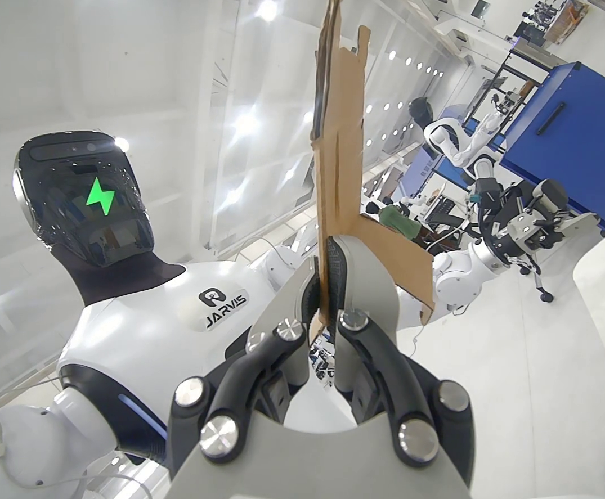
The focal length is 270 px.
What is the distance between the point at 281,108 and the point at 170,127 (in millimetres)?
2074

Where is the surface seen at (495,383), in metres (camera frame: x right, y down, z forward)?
(1.147, 0.791, 1.504)

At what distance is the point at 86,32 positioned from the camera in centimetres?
258.4

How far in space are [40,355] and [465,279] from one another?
5884 mm

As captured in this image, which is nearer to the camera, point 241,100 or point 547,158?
point 547,158

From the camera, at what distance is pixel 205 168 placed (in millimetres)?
4654

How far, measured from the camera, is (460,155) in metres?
2.080

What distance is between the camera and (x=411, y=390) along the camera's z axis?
0.212 ft

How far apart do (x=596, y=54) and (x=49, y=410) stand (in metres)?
5.728

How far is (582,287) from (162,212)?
16.215ft

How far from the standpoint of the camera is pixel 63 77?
2.661 m

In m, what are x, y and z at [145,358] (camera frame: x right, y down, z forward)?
(-0.183, 0.128, 0.316)

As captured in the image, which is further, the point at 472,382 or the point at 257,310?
the point at 472,382

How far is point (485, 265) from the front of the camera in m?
0.474

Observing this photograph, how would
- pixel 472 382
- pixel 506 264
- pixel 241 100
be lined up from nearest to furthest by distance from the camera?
pixel 506 264 < pixel 472 382 < pixel 241 100

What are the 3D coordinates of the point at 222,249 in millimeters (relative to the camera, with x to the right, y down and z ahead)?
(-1704, 12, 6033)

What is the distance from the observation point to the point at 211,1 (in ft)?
10.449

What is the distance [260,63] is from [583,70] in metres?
4.291

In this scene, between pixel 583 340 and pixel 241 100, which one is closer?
pixel 583 340

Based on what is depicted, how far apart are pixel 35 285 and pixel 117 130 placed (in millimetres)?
2337

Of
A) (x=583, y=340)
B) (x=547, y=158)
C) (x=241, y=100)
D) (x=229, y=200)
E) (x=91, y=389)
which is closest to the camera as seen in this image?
(x=91, y=389)

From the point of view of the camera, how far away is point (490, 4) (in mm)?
5272

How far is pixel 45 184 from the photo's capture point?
37.3cm
